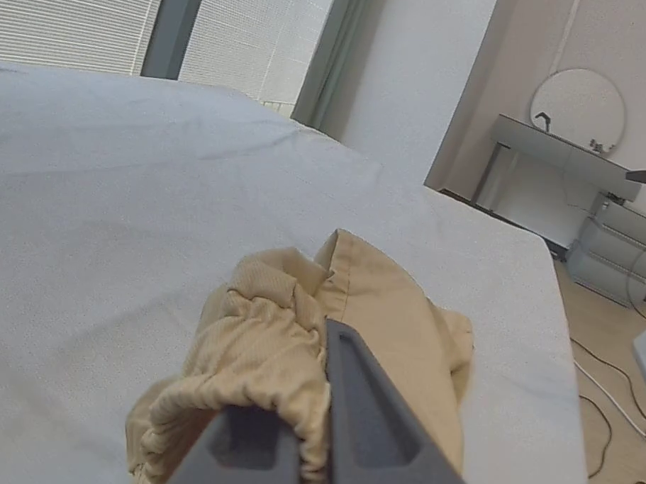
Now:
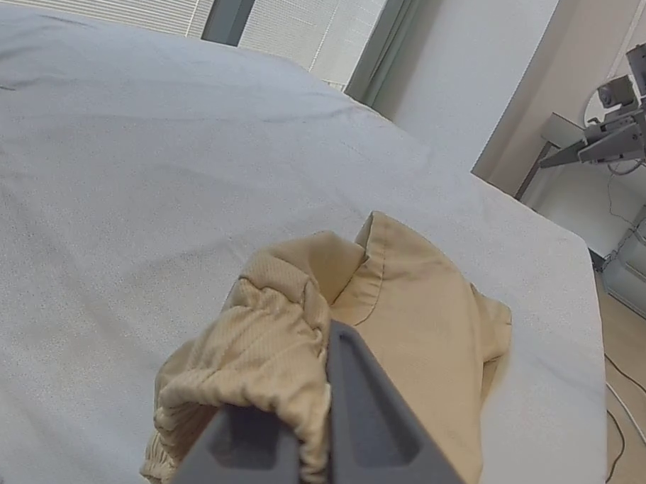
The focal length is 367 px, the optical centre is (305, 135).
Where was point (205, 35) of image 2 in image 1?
[143, 70]
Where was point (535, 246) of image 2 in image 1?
[492, 254]
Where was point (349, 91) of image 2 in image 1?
[297, 111]
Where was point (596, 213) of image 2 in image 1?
[553, 205]
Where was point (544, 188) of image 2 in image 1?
[499, 188]
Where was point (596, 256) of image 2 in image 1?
[558, 248]
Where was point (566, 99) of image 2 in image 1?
[511, 100]
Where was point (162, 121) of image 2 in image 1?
[93, 171]
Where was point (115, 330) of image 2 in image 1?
[47, 410]
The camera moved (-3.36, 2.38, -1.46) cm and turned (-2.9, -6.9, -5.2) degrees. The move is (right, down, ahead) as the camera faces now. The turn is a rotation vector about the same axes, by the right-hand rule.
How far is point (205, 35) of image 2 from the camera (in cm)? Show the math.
Same point in image 1: (143, 70)
Lens distortion: too large to triangulate
Depth by eye ≈ 152.6 cm
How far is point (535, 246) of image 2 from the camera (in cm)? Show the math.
Same point in image 1: (492, 254)
Lens distortion: too large to triangulate
Depth by eye ≈ 74.4 cm
